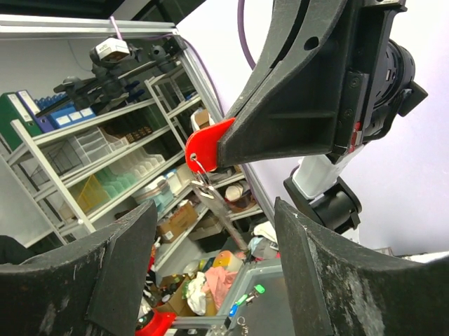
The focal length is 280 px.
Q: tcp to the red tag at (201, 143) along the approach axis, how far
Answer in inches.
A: Along the gripper's pointing direction, the red tag at (201, 143) lies ahead of the fingertips by 0.5 in.
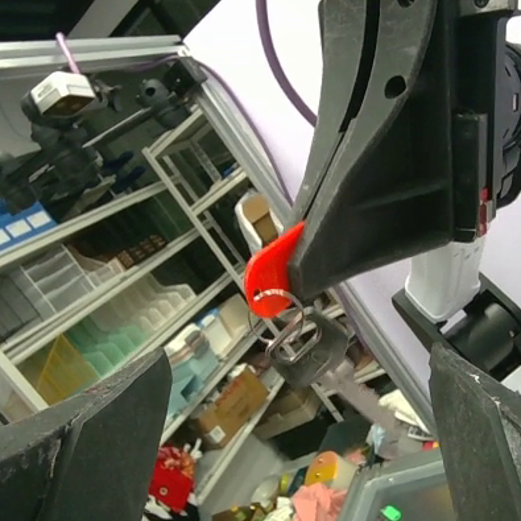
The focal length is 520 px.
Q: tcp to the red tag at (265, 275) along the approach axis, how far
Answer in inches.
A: Along the gripper's pointing direction, the red tag at (265, 275) lies ahead of the fingertips by 1.1 in.
